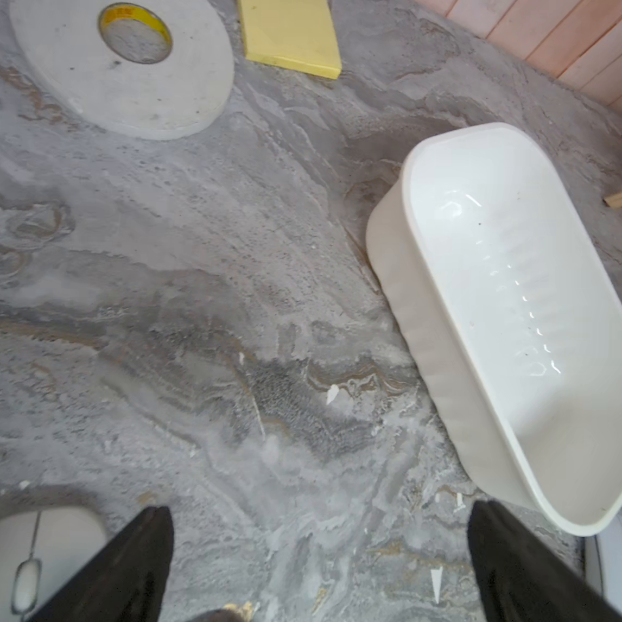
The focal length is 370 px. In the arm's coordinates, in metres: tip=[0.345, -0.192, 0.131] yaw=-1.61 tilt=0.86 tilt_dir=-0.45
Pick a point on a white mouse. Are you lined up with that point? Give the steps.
White mouse: at (28, 553)
Where the gripper would land, going straight down: (230, 471)
Error right in the image ≈ -0.080 m
Error up in the image ≈ -0.022 m
Image right, in the arm's axes = (cos(yaw), sin(yaw)) = (cos(-1.61), sin(-1.61)) = (-0.039, -0.999)
Image up, in the arm's axes = (-sin(yaw), cos(yaw)) = (0.999, -0.039)
Move = error right * image right + error up * image up = -0.080 * (-0.039, -0.999) + (-0.022) * (0.999, -0.039) = (-0.019, 0.081) m
Target = tip + move = (0.345, -0.192) + (-0.019, 0.081) = (0.326, -0.111) m
Length of the move = sqrt((-0.019)^2 + 0.081^2) = 0.083 m
Lined up (within 0.02 m)? 0.083 >= 0.02, so no
